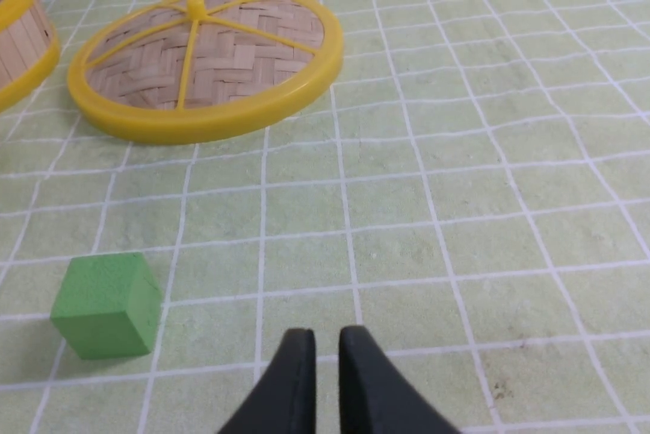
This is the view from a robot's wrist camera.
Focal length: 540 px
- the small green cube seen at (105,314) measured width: 51mm.
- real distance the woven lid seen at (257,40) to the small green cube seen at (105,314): 262mm.
